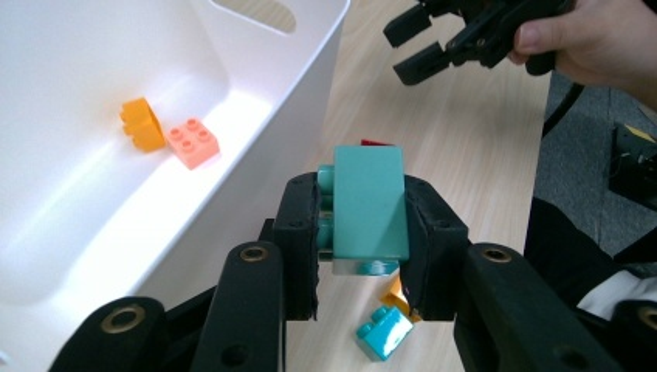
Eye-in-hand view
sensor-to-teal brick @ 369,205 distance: 4 in
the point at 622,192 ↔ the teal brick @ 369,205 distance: 57 in
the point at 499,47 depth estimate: 10 in
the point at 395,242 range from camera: 4 in
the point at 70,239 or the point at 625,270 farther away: the point at 625,270
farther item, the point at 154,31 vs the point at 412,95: the point at 412,95
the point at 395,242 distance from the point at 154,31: 12 in
